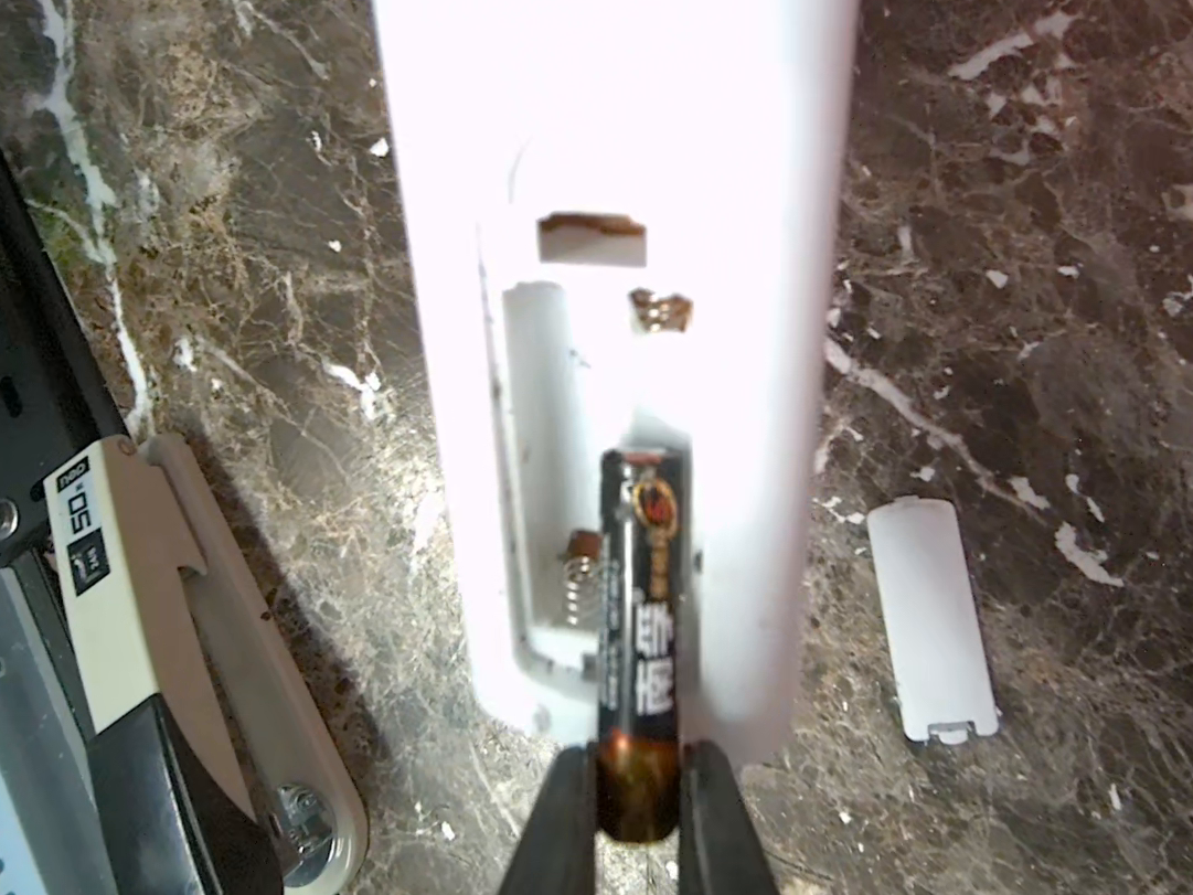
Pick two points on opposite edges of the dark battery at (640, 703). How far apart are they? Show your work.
Physical size ≈ 4.3 cm
Edge pixels: (639, 841), (644, 451)
Apparent size = sqrt((644 - 639)^2 + (841 - 451)^2) = 390 px
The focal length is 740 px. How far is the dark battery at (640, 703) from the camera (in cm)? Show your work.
Depth = focal length * physical size / apparent size = 740 * 4.3 / 390 = 8.2 cm
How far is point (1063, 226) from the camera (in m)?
0.225
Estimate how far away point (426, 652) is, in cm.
24.2
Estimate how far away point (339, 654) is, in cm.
24.8
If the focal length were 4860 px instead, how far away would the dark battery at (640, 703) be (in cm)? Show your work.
Depth = focal length * physical size / apparent size = 4860 * 4.3 / 390 = 53.6 cm
